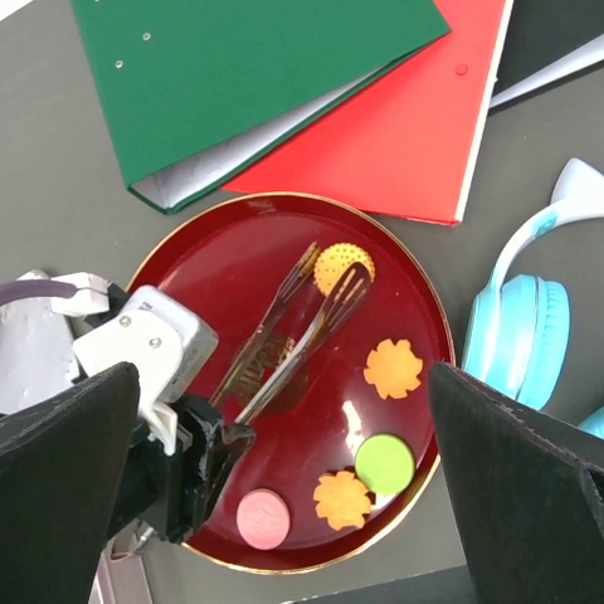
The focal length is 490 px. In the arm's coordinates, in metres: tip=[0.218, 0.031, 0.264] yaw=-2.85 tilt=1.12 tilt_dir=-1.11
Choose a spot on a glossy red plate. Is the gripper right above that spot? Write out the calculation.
Glossy red plate: at (223, 263)
Spot straight below the gripper: (390, 398)
Offset right in the image: about -0.145 m
Offset up in the image: about 0.121 m
Image right, in the arm's axes = (cos(yaw), sin(yaw)) = (cos(-2.85), sin(-2.85)) = (-0.958, -0.287)
Image up, in the arm's axes = (-sin(yaw), cos(yaw)) = (0.287, -0.958)
Move = offset right * image right + offset up * image up = -0.145 * (-0.958, -0.287) + 0.121 * (0.287, -0.958) = (0.174, -0.074) m
Target = tip + move = (0.218, 0.031) + (0.174, -0.074) = (0.392, -0.043) m
Length of the move = sqrt(0.174^2 + (-0.074)^2) = 0.189 m
Lined up (within 0.02 m)? 0.189 >= 0.02, so no
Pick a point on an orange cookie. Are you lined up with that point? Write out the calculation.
Orange cookie: at (393, 368)
Spot straight below the gripper: (390, 398)
Offset right in the image: about 0.003 m
Offset up in the image: about 0.022 m
Image right, in the arm's axes = (cos(yaw), sin(yaw)) = (cos(-2.85), sin(-2.85)) = (-0.958, -0.287)
Image up, in the arm's axes = (-sin(yaw), cos(yaw)) = (0.287, -0.958)
Move = offset right * image right + offset up * image up = 0.003 * (-0.958, -0.287) + 0.022 * (0.287, -0.958) = (0.003, -0.022) m
Target = tip + move = (0.218, 0.031) + (0.003, -0.022) = (0.221, 0.009) m
Length of the move = sqrt(0.003^2 + (-0.022)^2) = 0.022 m
Lined up (within 0.02 m)? 0.022 >= 0.02, so no
